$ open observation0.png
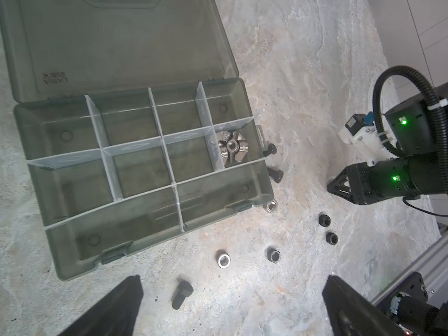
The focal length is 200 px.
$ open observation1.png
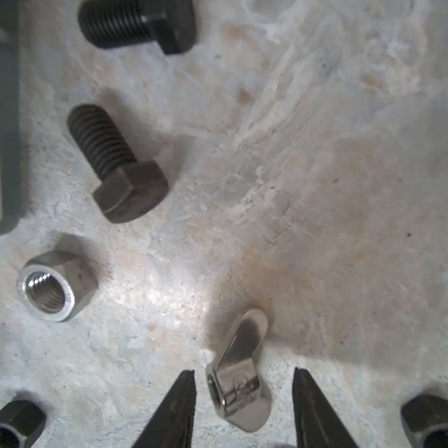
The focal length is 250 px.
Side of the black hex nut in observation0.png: right.
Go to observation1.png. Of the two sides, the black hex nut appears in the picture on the left.
